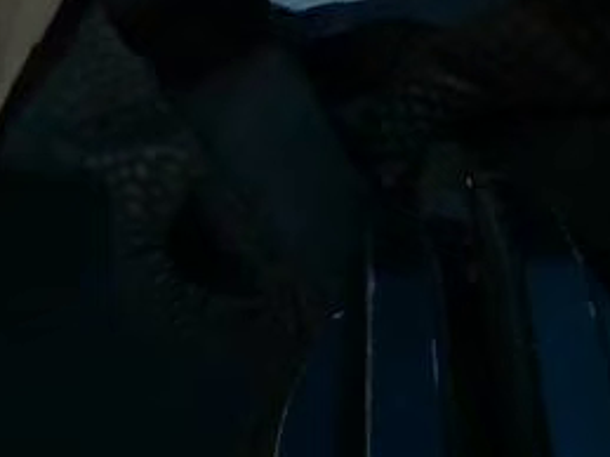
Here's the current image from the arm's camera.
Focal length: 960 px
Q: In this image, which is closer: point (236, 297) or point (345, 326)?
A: point (345, 326)
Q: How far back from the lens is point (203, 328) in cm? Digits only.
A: 14.4
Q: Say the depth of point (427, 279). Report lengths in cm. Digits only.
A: 8.7
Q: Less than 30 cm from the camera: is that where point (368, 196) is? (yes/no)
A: Yes.
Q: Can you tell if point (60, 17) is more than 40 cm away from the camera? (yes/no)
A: Yes.
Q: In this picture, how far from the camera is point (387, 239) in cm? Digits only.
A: 9.3
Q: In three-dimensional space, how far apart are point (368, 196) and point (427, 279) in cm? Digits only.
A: 3.9
